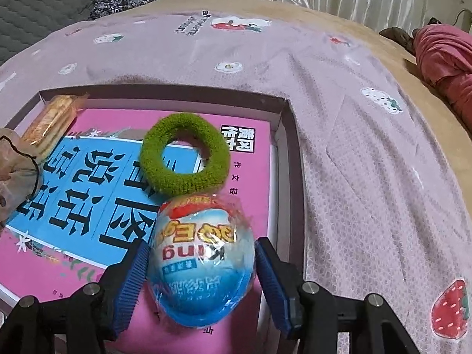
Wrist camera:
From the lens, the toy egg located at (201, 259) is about 9 centimetres away.
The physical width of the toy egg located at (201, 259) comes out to 5 centimetres.
